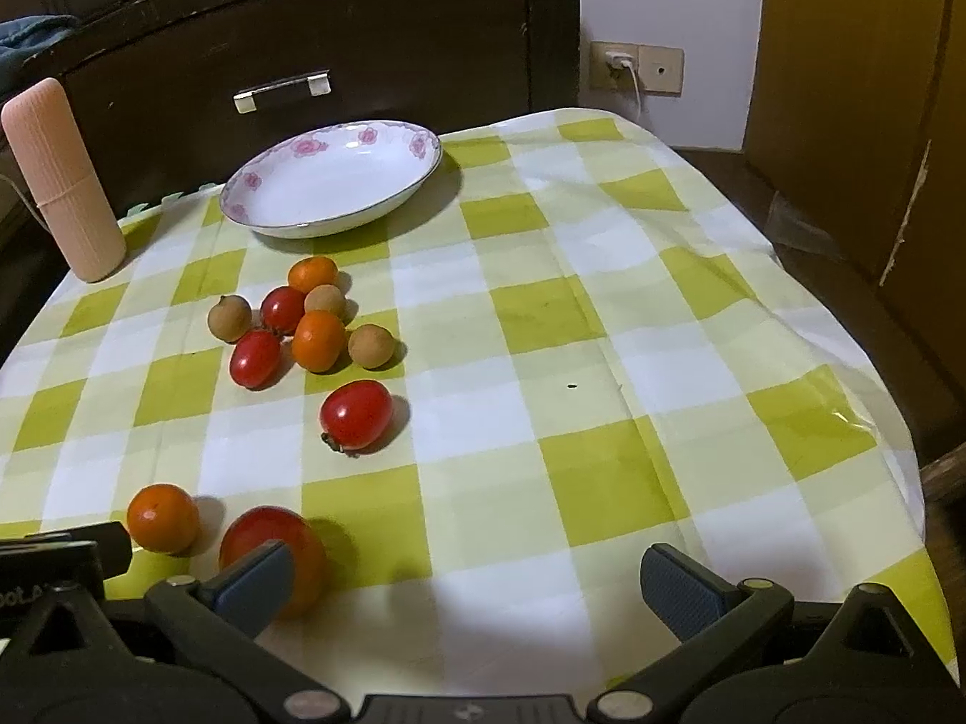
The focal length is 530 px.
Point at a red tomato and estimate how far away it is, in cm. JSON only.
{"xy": [357, 413], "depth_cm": 24.2}
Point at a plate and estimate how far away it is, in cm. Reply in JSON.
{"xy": [326, 181], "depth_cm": 42.7}
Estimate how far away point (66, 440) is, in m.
0.272
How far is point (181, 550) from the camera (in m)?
0.217
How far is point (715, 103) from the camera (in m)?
0.801
